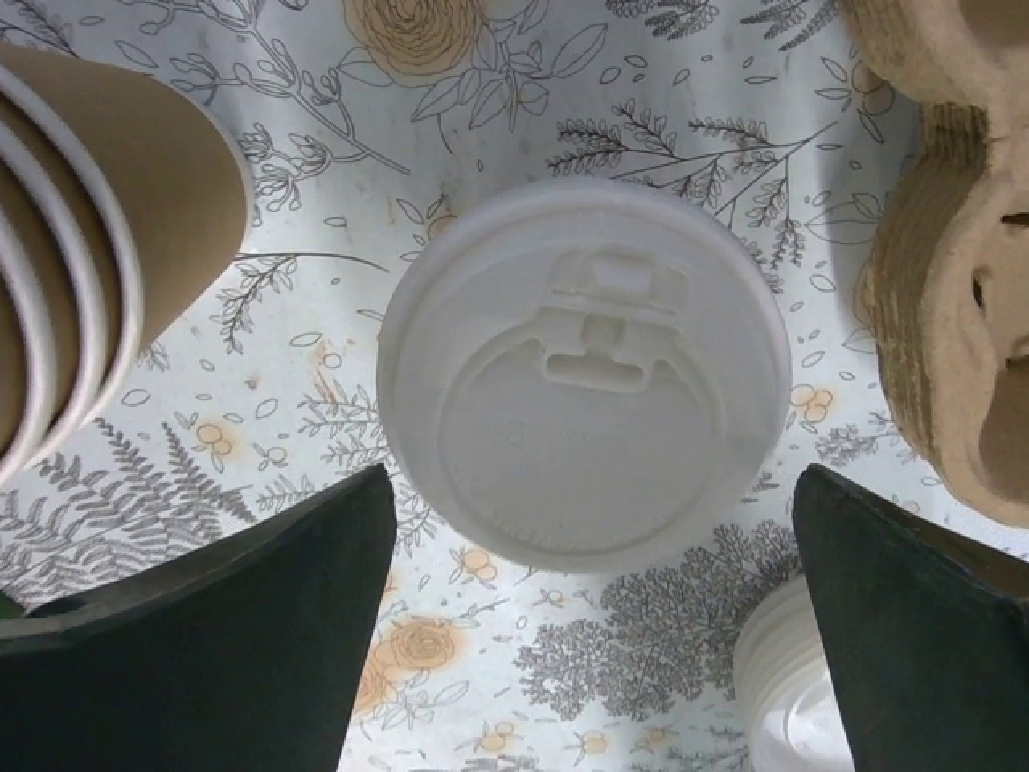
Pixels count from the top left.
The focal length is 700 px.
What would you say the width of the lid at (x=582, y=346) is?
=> 8.2 centimeters
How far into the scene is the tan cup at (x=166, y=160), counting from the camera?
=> 16.0 centimeters
